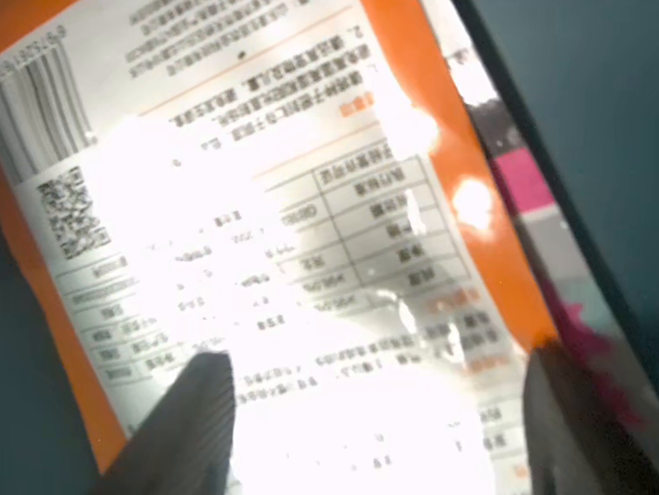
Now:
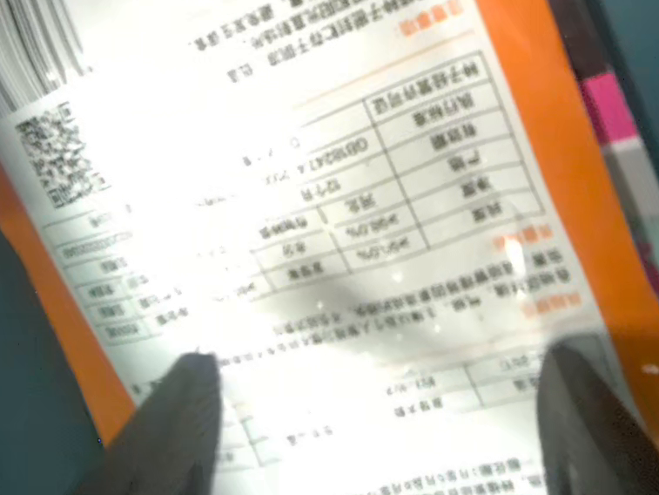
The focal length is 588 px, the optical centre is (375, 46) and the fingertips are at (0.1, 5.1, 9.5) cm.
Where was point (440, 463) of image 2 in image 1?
out of view
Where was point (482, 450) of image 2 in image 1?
out of view
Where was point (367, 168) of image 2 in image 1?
[317, 232]
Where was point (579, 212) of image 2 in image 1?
[499, 278]
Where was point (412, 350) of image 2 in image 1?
[364, 402]
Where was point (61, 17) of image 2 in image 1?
[73, 97]
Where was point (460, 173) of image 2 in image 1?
[397, 240]
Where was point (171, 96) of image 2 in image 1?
[157, 164]
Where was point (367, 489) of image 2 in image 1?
out of view
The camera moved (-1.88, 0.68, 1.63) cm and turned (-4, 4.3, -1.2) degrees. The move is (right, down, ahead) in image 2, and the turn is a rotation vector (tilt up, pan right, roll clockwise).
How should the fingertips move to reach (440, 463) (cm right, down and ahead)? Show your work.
Same point in image 1: out of view, so can't triangulate
Depth by eye ≈ 9.8 cm
Right of the camera ≈ 1.1 cm
Down from the camera ≈ 6.5 cm
Offset = (right, down, depth) − fingertips = (1.1, 6.5, 9.8) − (0.1, 5.1, 9.5) = (1.0, 1.4, 0.3) cm
Between the fingers? maybe
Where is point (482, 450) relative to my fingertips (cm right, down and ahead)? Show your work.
Same point in image 1: out of view, so can't triangulate
Depth by eye ≈ 9.5 cm
Right of the camera ≈ 1.7 cm
Down from the camera ≈ 6.1 cm
Offset = (right, down, depth) − fingertips = (1.7, 6.1, 9.5) − (0.1, 5.1, 9.5) = (1.6, 1.0, 0.0) cm
Between the fingers? yes
